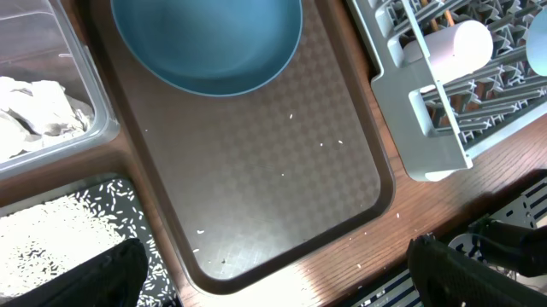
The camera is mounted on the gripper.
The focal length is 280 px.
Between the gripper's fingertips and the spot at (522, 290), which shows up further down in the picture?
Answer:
the spot at (522, 290)
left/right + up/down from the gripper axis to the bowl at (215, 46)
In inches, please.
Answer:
2.9 inches to the left, 1.6 inches up
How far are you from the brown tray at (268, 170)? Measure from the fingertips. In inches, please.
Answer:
10.3 inches
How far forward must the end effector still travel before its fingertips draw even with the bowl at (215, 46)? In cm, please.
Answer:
29.5 centimetres
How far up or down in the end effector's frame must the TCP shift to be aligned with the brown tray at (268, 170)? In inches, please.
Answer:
4.1 inches down
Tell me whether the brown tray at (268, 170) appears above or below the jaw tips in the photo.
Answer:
above
